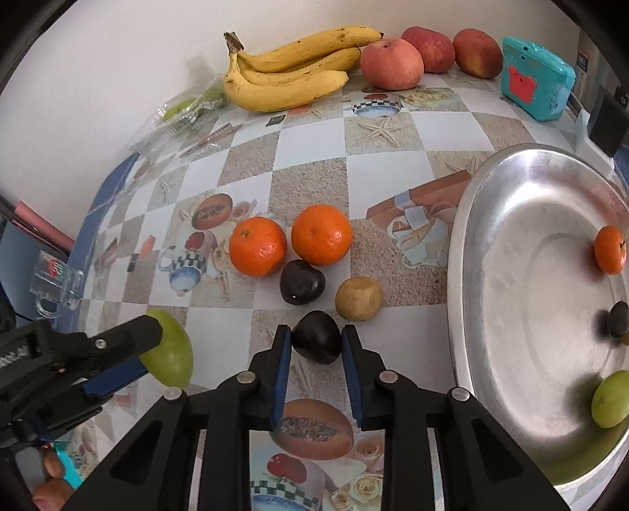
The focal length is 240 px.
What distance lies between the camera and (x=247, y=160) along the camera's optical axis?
222 mm

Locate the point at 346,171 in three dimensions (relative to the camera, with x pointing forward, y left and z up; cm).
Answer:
(17.7, -2.6, 7.7)

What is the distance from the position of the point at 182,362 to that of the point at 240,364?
4.2 cm

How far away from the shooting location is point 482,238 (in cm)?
11.6

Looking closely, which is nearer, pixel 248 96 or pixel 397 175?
pixel 397 175

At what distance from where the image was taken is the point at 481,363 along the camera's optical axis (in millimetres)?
96

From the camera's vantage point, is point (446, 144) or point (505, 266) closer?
point (505, 266)

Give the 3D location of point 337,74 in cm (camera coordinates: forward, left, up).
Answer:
(20.3, -2.7, 21.9)

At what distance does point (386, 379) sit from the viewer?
76mm

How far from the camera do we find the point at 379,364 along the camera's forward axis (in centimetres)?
8.9

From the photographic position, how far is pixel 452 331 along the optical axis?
8.9cm

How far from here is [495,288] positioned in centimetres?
11.3

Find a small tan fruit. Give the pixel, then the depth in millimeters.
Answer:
[359,298], 120 millimeters

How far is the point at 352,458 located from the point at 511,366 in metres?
0.10

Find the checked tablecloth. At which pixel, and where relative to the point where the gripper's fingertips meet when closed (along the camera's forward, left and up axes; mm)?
(311, 138), offset (75, 3, 161)

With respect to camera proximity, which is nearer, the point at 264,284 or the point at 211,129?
the point at 264,284

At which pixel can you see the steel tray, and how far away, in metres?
(472,220), 0.106 metres

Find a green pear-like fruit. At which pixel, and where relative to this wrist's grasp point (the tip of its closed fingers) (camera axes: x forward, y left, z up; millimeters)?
(171, 354), offset (-14, 82, -12)

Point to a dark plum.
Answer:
[302, 282]

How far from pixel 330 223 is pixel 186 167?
0.25 m

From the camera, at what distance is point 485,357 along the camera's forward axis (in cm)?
10.0

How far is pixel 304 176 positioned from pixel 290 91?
0.425 ft
